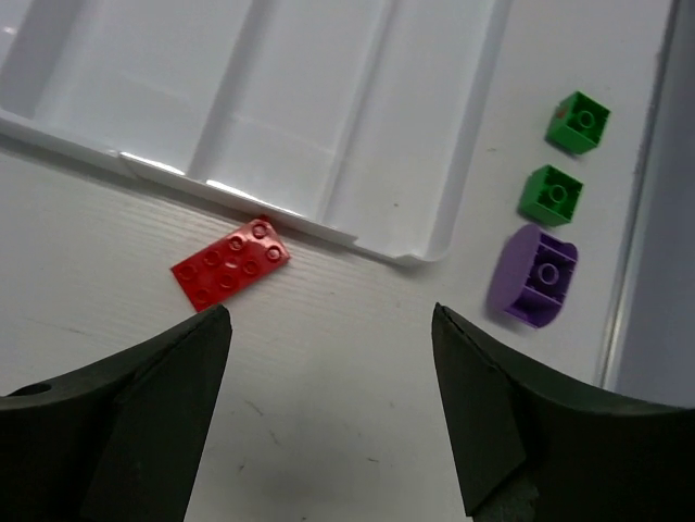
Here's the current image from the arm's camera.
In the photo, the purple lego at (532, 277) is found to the right of the gripper.
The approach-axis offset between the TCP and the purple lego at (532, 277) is 0.085 metres.
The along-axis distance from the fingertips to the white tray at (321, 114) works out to 0.181 metres.
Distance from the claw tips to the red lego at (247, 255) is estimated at 0.120 metres.
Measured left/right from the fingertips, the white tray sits 0.013 metres left.
